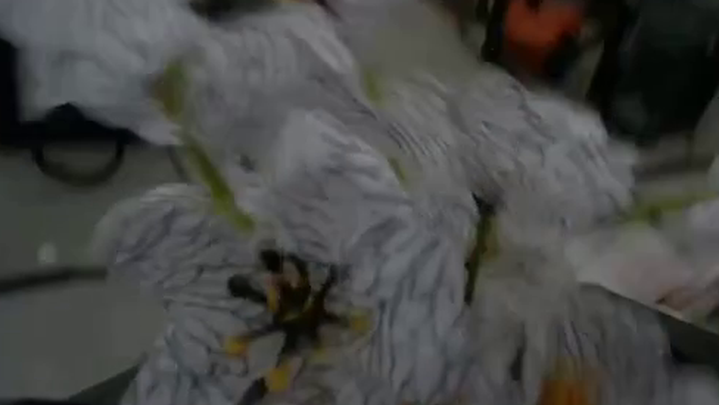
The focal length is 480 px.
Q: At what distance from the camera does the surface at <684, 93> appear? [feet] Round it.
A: 7
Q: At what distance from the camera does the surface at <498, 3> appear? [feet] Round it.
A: 9
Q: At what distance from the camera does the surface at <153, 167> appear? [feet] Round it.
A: 7
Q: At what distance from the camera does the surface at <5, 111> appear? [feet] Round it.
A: 6
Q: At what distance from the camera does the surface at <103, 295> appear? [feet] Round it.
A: 5
